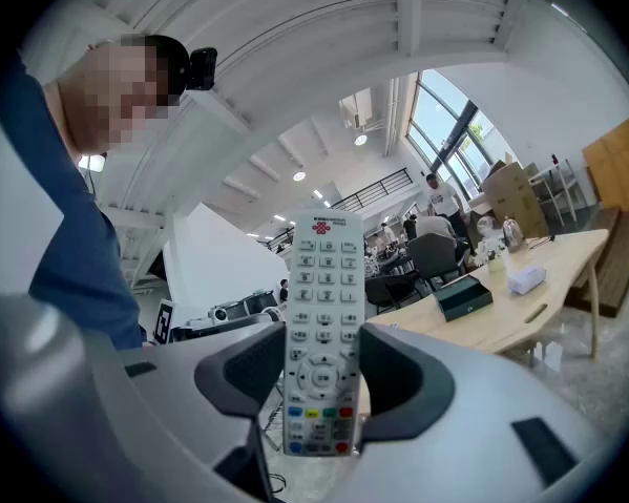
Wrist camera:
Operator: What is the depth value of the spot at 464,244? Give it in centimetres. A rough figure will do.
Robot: 135 centimetres.
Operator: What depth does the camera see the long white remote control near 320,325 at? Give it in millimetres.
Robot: 98 millimetres.
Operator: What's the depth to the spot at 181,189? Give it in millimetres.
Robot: 1656 millimetres.
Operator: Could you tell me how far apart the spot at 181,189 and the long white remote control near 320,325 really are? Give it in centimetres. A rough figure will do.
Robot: 250 centimetres.
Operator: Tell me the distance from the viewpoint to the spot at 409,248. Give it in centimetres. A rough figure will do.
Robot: 140 centimetres.
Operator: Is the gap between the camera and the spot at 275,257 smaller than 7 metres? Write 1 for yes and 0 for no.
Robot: 1
